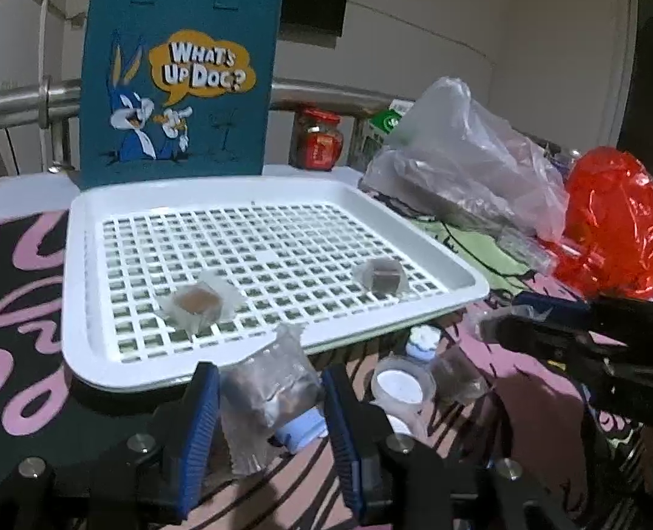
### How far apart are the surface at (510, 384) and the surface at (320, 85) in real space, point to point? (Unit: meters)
They're about 0.577 m apart.

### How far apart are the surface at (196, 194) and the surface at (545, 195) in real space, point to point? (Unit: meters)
They're about 0.428 m apart.

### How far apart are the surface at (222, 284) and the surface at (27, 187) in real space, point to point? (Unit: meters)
They're about 0.376 m apart.

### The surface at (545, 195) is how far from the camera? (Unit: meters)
Looks like 0.424 m.

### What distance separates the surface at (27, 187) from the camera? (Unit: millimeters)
Looks like 371 mm.

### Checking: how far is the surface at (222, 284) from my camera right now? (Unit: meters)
Maybe 0.230 m.

